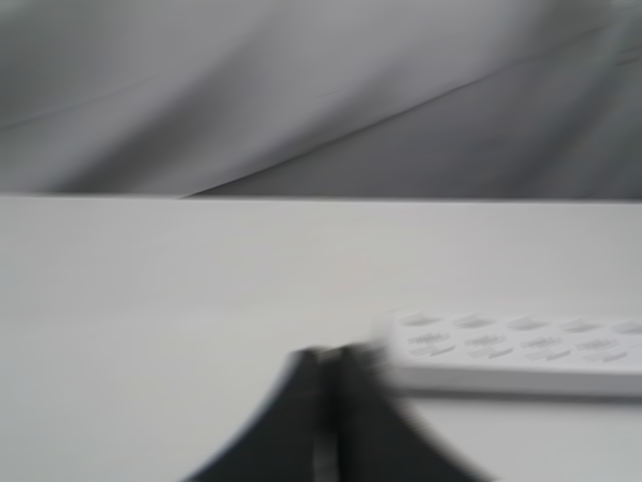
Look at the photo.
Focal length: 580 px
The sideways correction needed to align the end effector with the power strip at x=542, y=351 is 14.6 centimetres to the right.
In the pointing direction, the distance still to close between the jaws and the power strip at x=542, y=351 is 25.1 centimetres.
